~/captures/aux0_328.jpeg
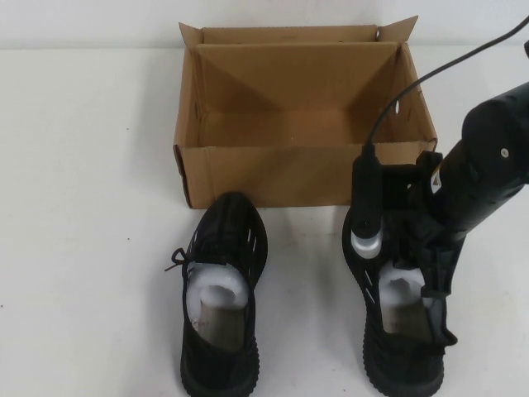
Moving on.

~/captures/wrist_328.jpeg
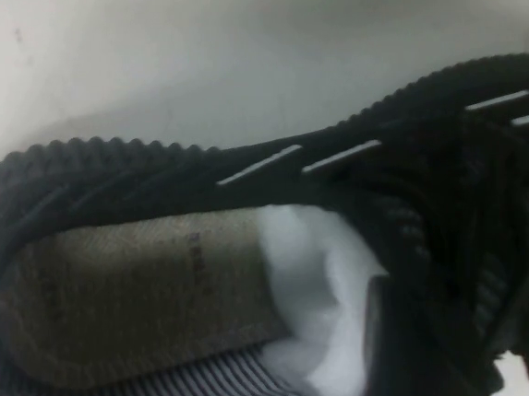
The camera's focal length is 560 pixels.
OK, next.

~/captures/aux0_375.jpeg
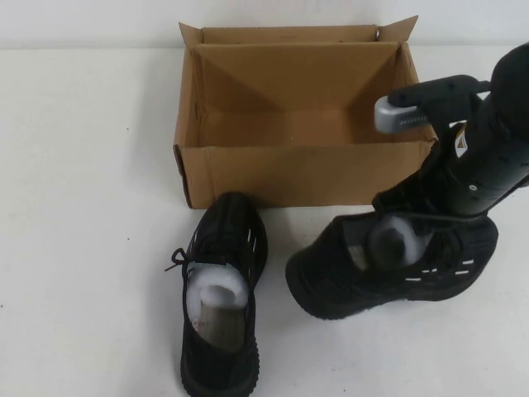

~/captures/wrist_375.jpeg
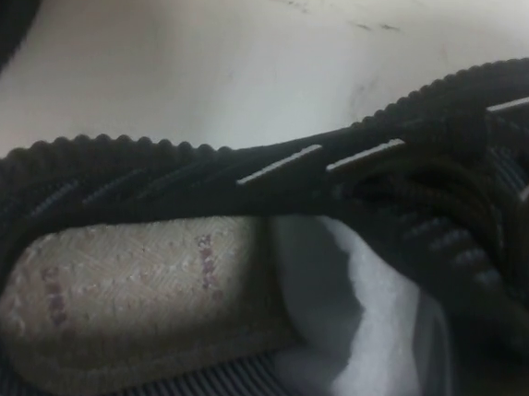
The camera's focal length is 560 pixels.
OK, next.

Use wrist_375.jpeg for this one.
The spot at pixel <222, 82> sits 24.7 centimeters from the camera.
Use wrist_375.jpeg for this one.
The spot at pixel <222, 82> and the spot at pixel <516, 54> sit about 12.7 centimeters from each other.
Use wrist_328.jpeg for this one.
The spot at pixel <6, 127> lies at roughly 18.0 centimeters from the camera.
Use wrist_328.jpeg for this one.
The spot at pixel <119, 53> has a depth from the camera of 18.3 centimeters.
